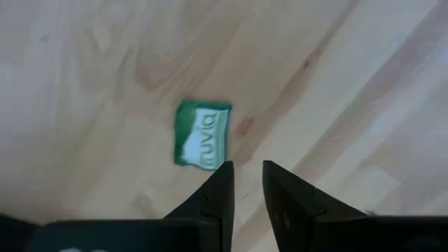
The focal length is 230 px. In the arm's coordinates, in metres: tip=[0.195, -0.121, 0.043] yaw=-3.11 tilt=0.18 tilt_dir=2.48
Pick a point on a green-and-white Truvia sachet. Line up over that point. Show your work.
Green-and-white Truvia sachet: pixel (202, 135)
Going straight down, the gripper lands at: (230, 121)
Offset right in the picture ≈ -0.019 m
Offset up in the picture ≈ -0.007 m
Picture right, in the arm's axes = (cos(yaw), sin(yaw)) = (cos(-3.11), sin(-3.11)) = (-1.000, -0.032)
Picture up, in the arm's axes = (-sin(yaw), cos(yaw)) = (0.032, -1.000)
Move = offset right × picture right + offset up × picture up = -0.019 × (-1.000, -0.032) + (-0.007) × (0.032, -1.000) = (0.019, 0.008) m
Target = tip + move = (0.195, -0.121) + (0.019, 0.008) = (0.214, -0.113) m
Length of the move = √(0.019² + 0.008²) = 0.021 m
Lined up already (within 0.02 m)? 0.021 ≥ 0.02, so no
